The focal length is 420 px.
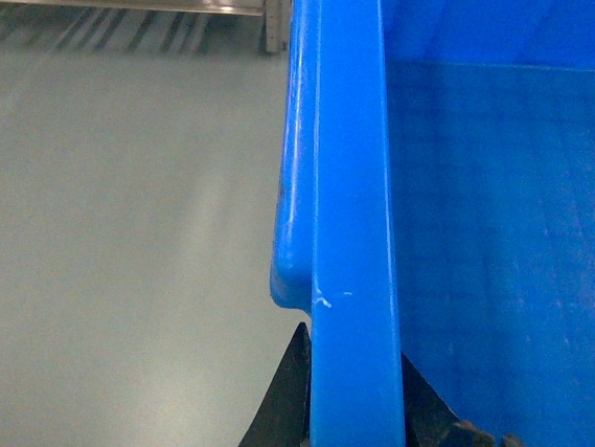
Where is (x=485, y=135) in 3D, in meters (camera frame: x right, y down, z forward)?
(0.120, -0.056, 0.271)

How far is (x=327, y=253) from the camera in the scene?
71 mm

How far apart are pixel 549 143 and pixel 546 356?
0.135 meters

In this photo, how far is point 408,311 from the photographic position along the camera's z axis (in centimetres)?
23.3

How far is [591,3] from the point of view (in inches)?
9.46

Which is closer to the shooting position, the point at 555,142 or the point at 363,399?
the point at 363,399

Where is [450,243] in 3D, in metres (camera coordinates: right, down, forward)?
(0.089, 0.012, 0.245)

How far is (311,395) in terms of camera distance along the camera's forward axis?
0.064m

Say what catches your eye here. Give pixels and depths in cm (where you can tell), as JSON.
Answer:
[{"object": "box", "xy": [355, 240], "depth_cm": 7.2}, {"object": "floor", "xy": [108, 240]}]

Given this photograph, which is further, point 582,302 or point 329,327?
point 582,302

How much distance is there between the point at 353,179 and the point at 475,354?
0.183m

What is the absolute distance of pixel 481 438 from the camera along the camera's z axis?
51 mm

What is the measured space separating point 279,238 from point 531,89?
278 mm

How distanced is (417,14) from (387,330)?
0.780 feet

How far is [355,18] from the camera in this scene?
9.1cm

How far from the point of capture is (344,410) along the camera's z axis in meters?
0.063

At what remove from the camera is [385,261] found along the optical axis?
71 millimetres
